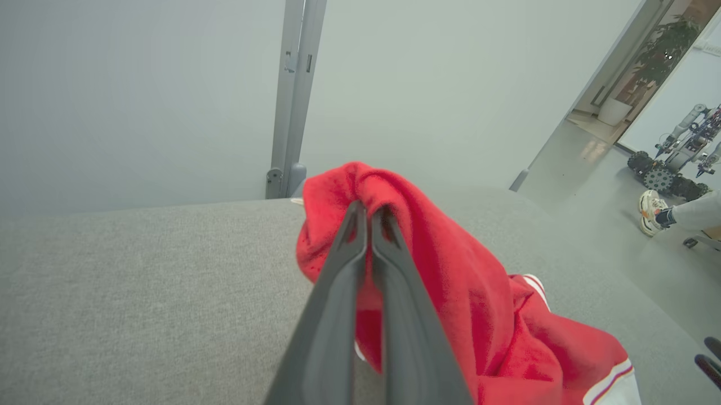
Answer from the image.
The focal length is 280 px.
> How far away from the viewer does pixel (611, 185) sit, in centimeters? Just the number.
223.2
> Is the separation between pixel (271, 273) and the camera under 10 centimetres?
no
> Which is the closer of the two, pixel (200, 90) or pixel (640, 183)?
pixel (200, 90)
> Distance between pixel (640, 183) and pixel (224, 109) please
Give it in centimeters. Just the number.
349.8
> Which of pixel (385, 31) and pixel (96, 90) is at the greater distance from the camera?
pixel (385, 31)
> Depth estimate for pixel (224, 109), please. Give it in centimeters. Just the number.
53.2
